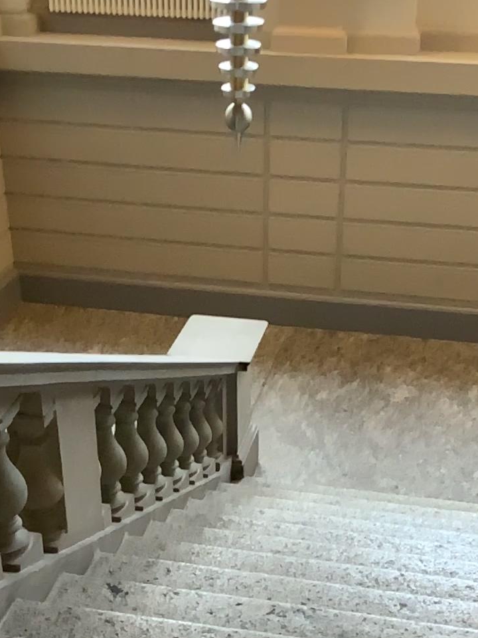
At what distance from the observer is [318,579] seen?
12.7 ft

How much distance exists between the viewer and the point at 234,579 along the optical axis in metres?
3.76

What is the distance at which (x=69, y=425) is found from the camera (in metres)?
3.61

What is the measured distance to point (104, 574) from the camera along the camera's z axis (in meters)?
3.61
